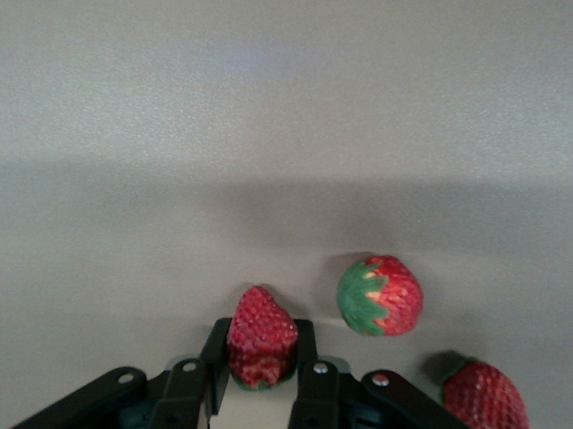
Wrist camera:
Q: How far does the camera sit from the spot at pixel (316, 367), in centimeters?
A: Close to 11.7 cm.
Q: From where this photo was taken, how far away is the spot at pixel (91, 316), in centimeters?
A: I'd estimate 15.7 cm.
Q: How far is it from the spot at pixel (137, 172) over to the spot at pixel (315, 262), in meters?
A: roughly 0.084 m
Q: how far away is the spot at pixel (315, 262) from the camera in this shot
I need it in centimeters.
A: About 14.8 cm from the camera.
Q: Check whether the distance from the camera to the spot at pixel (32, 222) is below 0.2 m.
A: yes
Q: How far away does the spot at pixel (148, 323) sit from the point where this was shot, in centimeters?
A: About 15.6 cm from the camera.
